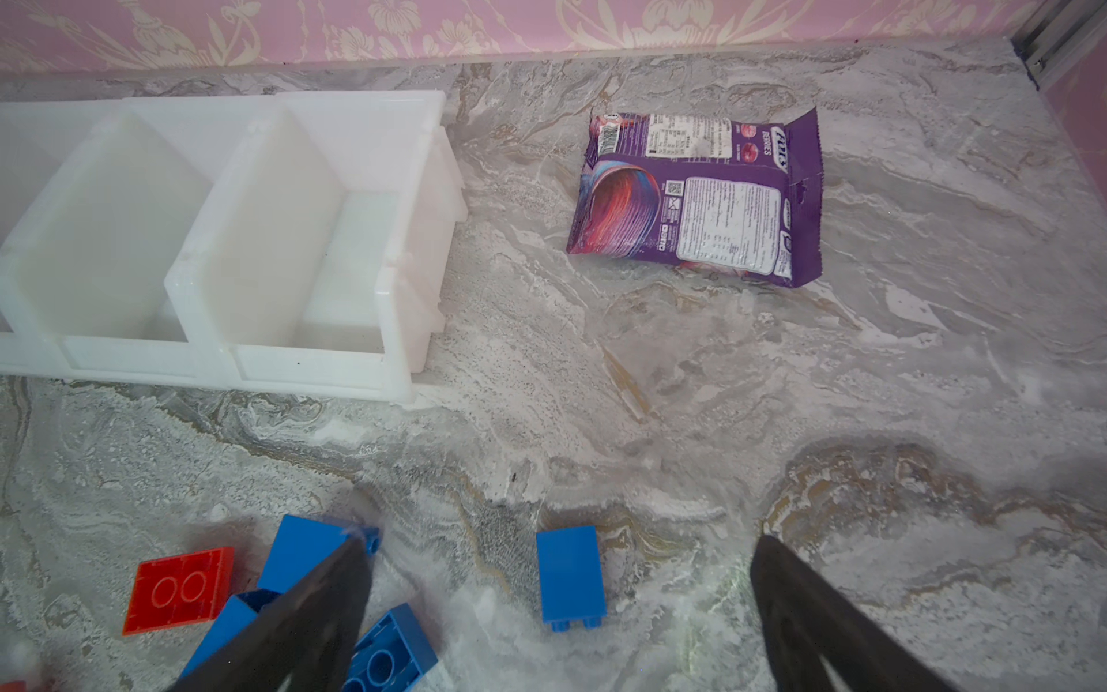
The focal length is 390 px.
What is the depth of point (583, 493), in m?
0.22
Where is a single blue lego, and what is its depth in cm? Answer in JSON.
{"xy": [569, 575], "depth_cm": 19.6}
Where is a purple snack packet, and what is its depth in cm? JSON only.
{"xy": [695, 198], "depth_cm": 26.0}
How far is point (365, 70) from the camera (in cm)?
39.7
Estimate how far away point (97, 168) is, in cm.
25.5
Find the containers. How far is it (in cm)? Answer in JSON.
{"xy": [209, 365], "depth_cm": 23.0}
